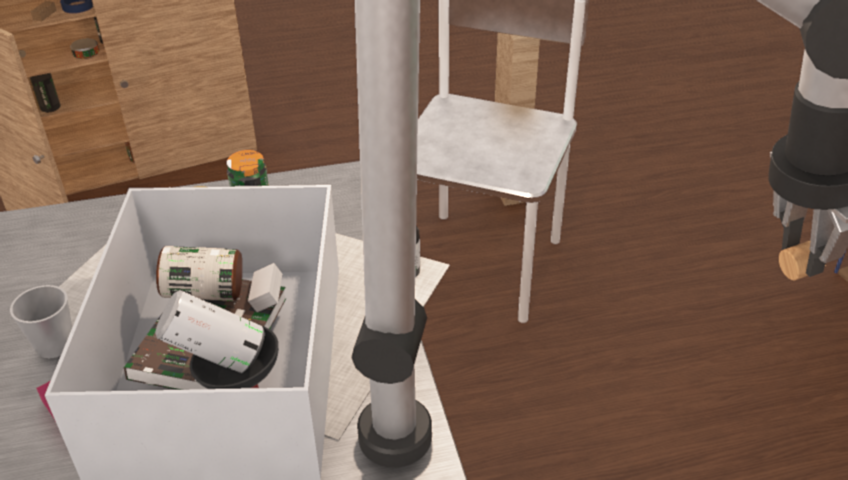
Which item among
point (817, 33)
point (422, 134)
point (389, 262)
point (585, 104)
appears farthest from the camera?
point (585, 104)

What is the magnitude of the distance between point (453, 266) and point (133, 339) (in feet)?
5.084

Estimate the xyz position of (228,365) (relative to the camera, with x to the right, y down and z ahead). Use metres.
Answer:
(-0.248, 0.159, 1.134)

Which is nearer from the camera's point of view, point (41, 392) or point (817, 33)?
point (817, 33)

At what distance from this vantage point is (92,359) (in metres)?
1.156

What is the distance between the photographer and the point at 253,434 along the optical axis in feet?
3.507

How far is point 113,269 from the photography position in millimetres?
1242

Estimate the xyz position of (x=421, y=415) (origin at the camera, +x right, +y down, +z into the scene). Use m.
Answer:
(-0.003, 0.229, 1.165)

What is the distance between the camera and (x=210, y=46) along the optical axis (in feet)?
9.768

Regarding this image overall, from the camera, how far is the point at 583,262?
2.785 meters

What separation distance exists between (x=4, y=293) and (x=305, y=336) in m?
0.498

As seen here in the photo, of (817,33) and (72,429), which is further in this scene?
(72,429)

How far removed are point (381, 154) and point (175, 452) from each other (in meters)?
0.488

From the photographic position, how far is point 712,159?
3.212 meters

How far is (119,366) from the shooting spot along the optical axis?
1259 millimetres

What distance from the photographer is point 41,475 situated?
1.142 meters

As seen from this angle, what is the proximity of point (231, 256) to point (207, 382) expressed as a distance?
0.196 metres
